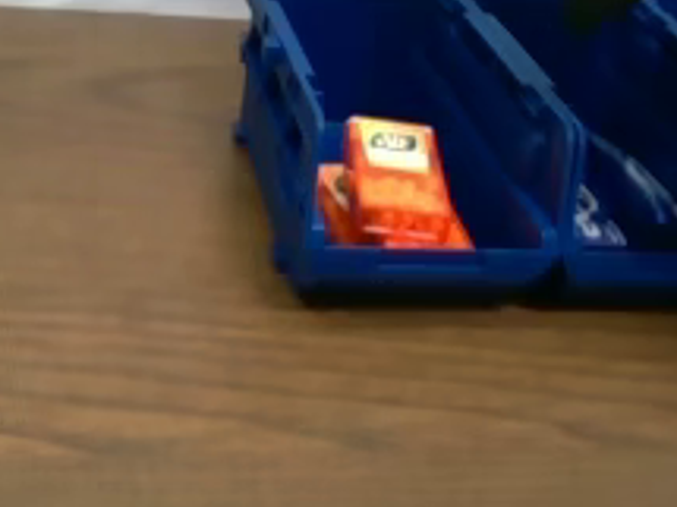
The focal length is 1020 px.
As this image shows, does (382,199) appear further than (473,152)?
No

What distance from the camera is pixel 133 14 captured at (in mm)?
602

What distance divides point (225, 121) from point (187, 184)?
66mm

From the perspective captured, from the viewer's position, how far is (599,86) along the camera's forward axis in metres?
0.540

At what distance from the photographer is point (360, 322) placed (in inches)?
15.76

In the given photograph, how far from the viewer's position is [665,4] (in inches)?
20.99

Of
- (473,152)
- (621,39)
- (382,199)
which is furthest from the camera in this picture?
(621,39)

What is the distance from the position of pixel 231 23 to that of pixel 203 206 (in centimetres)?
20.4

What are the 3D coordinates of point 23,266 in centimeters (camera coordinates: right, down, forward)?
(-12.4, 0.5, 38.9)

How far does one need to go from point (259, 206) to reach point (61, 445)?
0.168 m

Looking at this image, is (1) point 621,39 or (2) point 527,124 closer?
(2) point 527,124

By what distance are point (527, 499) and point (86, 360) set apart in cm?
15.3

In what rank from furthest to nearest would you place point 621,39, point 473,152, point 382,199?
point 621,39, point 473,152, point 382,199

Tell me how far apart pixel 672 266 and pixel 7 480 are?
0.262 meters

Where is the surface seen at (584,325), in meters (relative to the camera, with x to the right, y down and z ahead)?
(0.095, 0.028, 0.426)

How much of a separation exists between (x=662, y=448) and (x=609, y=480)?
3.0cm

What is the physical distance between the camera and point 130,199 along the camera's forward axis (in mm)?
441

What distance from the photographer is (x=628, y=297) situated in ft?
1.431

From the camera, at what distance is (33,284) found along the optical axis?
38.1 cm

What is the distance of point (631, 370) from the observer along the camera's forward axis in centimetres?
40.9

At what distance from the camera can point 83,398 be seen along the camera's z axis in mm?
338

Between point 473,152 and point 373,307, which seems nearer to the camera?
point 373,307

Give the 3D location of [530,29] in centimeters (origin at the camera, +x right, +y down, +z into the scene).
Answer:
(9.3, -11.2, 52.1)
